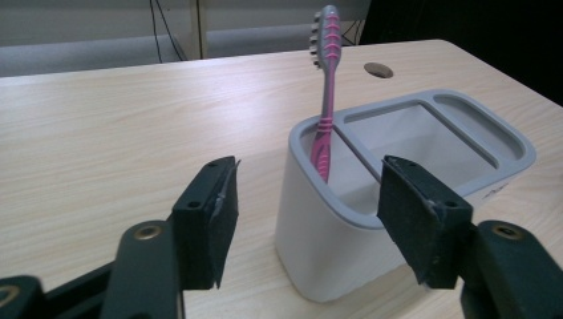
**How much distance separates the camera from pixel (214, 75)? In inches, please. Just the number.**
15.4

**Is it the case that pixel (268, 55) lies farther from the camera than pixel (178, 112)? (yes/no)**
Yes.

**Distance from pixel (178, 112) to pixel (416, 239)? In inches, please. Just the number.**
11.9

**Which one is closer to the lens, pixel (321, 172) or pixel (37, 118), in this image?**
pixel (321, 172)

